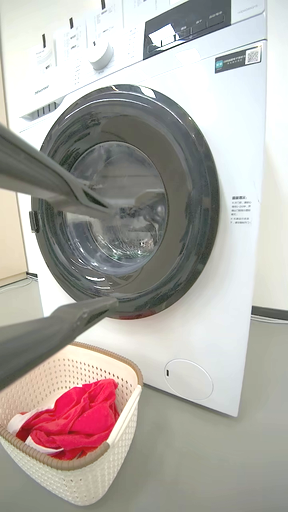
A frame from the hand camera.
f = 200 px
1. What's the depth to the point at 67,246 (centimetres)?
51.9 cm
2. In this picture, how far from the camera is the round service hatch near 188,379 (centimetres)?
42.7 cm
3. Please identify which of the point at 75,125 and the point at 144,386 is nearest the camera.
the point at 75,125
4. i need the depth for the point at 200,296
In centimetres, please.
38.6 cm
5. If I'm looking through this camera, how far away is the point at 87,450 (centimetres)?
30.9 cm
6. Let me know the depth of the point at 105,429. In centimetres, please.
33.2 cm
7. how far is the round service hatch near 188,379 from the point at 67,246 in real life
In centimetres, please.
43.5 cm
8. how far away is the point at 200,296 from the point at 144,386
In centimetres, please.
31.4 cm
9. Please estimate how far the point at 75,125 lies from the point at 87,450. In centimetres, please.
61.8 cm
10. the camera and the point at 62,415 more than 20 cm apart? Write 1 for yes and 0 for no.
1
